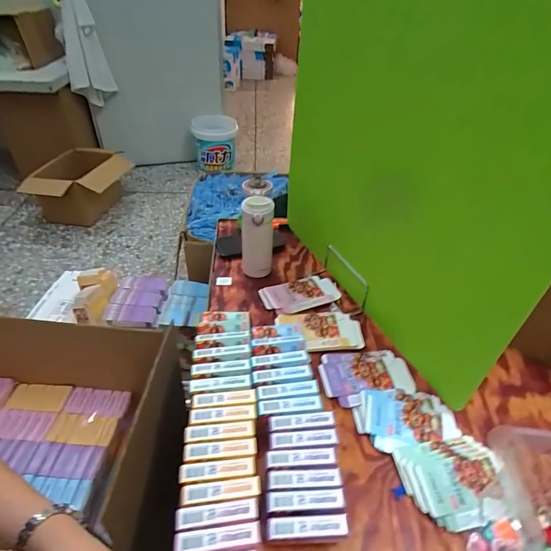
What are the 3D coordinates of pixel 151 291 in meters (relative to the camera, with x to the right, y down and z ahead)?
(-0.373, 0.049, 1.121)

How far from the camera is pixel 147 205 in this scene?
238.3cm

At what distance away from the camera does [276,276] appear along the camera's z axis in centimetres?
88.6

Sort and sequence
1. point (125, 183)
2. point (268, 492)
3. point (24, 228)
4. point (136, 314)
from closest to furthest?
point (268, 492) < point (136, 314) < point (24, 228) < point (125, 183)

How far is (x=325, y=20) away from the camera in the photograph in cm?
52.1

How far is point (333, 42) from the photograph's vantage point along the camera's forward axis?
57.4 centimetres

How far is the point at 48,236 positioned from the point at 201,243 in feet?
4.86

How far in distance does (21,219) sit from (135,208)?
67.7 centimetres

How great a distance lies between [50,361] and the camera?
0.84 meters

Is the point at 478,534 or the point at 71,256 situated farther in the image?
the point at 71,256

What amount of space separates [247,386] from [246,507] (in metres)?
0.17

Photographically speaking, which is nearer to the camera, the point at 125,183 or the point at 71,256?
the point at 71,256

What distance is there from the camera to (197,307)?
3.544ft

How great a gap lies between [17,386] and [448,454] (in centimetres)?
94.2

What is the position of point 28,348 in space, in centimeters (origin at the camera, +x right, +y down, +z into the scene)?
(-53.1, 15.8, 80.5)

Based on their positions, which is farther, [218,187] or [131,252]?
[131,252]

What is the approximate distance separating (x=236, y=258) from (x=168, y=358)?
0.985 feet

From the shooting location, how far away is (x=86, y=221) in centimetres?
235.7

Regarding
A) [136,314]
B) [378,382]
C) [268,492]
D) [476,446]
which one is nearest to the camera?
[268,492]

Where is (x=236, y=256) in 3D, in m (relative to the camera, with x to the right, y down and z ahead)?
(-0.096, -0.047, 0.931)

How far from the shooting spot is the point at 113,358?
79.5cm

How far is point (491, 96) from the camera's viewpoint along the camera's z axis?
51.9 cm

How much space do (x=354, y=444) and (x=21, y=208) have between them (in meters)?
2.57
